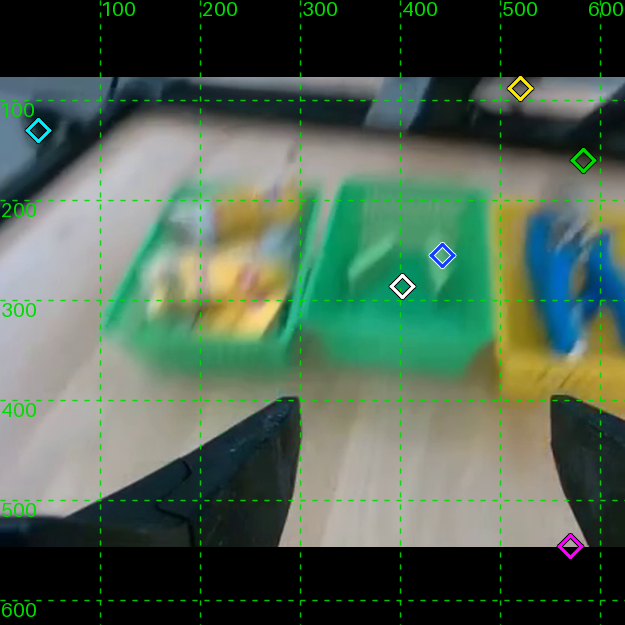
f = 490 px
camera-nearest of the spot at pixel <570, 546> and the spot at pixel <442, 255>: The spot at pixel <570, 546>
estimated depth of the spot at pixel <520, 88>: 57.6 cm
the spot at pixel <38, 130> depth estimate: 56.9 cm
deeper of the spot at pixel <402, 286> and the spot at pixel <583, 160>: The spot at pixel <583, 160>
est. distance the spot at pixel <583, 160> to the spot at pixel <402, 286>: 27.5 cm
